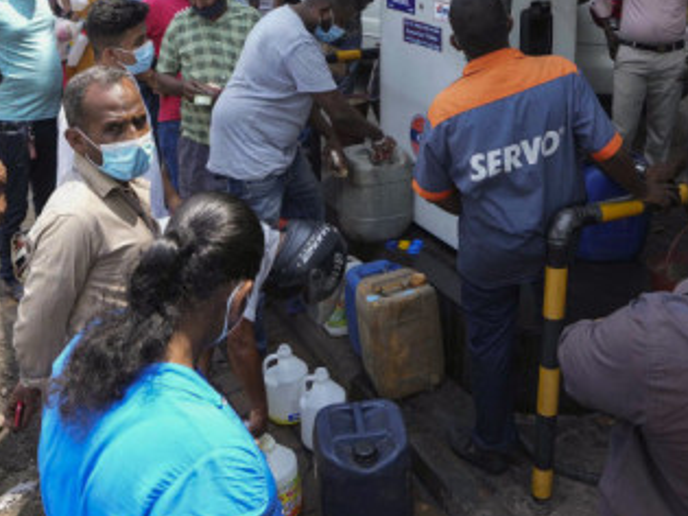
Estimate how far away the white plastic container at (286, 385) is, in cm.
413.3
